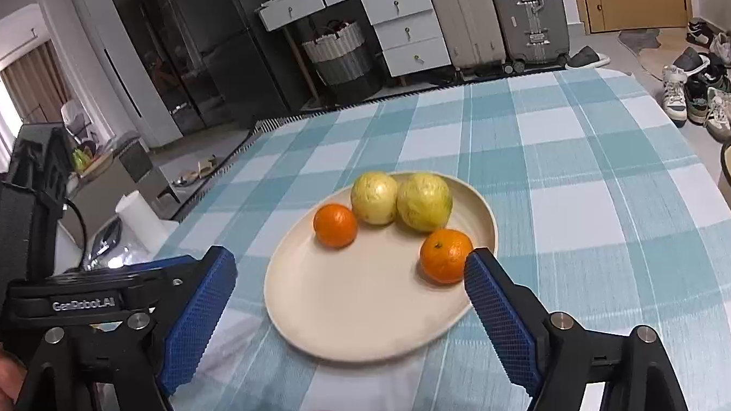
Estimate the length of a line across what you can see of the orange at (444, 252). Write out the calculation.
Real size ≈ 3.9 cm
Endpoints: (435, 281), (453, 229)
Size in pixels = √((453 - 435)² + (281 - 229)²) = 55 px
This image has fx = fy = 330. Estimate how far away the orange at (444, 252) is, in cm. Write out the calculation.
Distance = focal length × real size / size in pixels = 330 × 3.9 / 55 = 23.4 cm
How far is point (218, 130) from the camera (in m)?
2.672
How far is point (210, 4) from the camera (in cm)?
178.3
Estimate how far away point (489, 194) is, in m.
0.294
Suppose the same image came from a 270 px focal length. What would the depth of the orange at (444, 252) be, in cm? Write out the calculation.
Distance = focal length × real size / size in pixels = 270 × 3.9 / 55 = 19.1 cm
